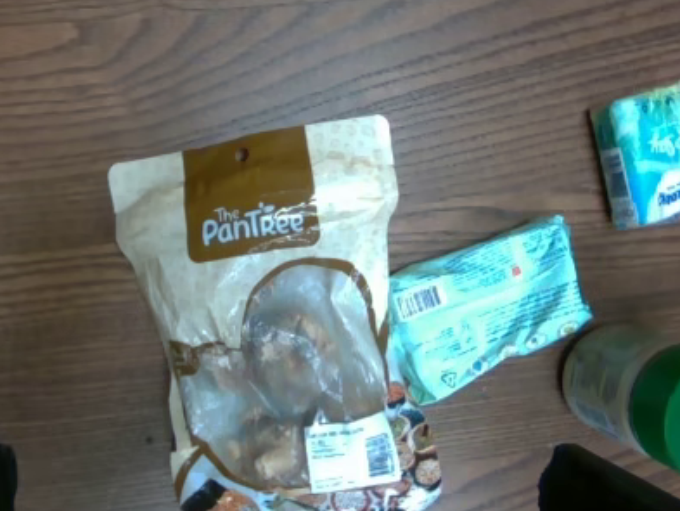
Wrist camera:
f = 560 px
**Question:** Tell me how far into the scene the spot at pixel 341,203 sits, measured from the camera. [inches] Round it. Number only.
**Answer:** 12

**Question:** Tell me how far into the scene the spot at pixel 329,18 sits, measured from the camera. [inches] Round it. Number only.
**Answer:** 13

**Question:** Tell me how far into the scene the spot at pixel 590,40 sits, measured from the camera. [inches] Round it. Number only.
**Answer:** 14

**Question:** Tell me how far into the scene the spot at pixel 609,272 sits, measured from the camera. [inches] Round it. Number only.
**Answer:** 15

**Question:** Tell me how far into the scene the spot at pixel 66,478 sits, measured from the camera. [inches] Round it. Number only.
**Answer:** 12

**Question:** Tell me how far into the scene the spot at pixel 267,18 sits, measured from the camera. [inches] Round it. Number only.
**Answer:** 13

